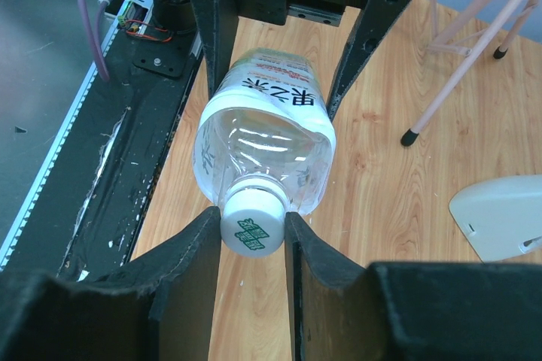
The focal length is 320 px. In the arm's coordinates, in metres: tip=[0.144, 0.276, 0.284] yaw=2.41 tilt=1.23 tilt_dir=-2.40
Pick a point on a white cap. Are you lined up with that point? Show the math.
White cap: pixel (251, 223)
Going straight down, the gripper lands at: (252, 217)
Error right in the image ≈ -0.002 m
Error up in the image ≈ -0.005 m
Image right, in the arm's axes = (cos(yaw), sin(yaw)) = (cos(2.41), sin(2.41)) = (-0.744, 0.668)
Image up, in the arm's axes = (-sin(yaw), cos(yaw)) = (-0.668, -0.744)
Move = error right × image right + error up × image up = -0.002 × (-0.744, 0.668) + (-0.005) × (-0.668, -0.744) = (0.005, 0.002) m
Target = tip + move = (0.144, 0.276) + (0.005, 0.002) = (0.149, 0.278) m
Length of the move = √(0.005² + 0.002²) = 0.005 m
Lined up (within 0.02 m)? 0.005 < 0.02, so yes
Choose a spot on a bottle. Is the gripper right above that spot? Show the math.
Bottle: pixel (265, 137)
Going straight down, the gripper lands at: (252, 217)
Error right in the image ≈ 0.010 m
Error up in the image ≈ 0.048 m
Image right, in the arm's axes = (cos(yaw), sin(yaw)) = (cos(2.41), sin(2.41)) = (-0.744, 0.668)
Image up, in the arm's axes = (-sin(yaw), cos(yaw)) = (-0.668, -0.744)
Move = error right × image right + error up × image up = 0.010 × (-0.744, 0.668) + 0.048 × (-0.668, -0.744) = (-0.040, -0.029) m
Target = tip + move = (0.144, 0.276) + (-0.040, -0.029) = (0.104, 0.247) m
Length of the move = √((-0.040)² + (-0.029)²) = 0.049 m
Lined up (within 0.02 m)? 0.049 ≥ 0.02, so no
